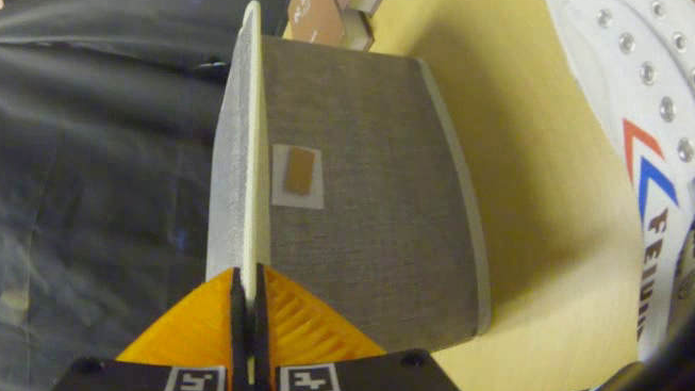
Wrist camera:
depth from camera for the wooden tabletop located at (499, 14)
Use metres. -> 0.217 metres.
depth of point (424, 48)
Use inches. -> 12.2 inches.
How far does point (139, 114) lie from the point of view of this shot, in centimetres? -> 85.6 centimetres.
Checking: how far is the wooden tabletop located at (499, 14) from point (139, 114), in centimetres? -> 97.2 centimetres.
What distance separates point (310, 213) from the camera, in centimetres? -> 18.9 centimetres.
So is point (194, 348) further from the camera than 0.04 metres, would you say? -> Yep.
